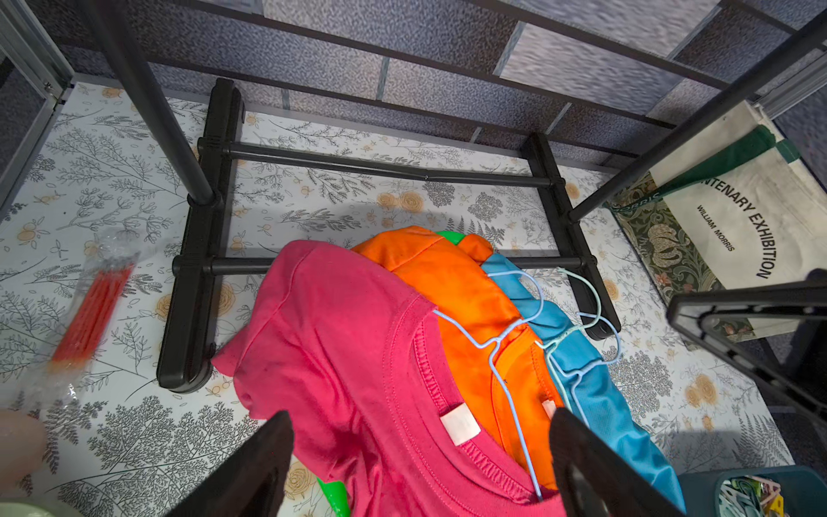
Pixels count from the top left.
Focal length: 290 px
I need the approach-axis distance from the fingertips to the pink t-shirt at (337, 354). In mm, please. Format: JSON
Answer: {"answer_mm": 124}
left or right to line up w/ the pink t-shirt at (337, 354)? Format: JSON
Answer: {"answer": "left"}
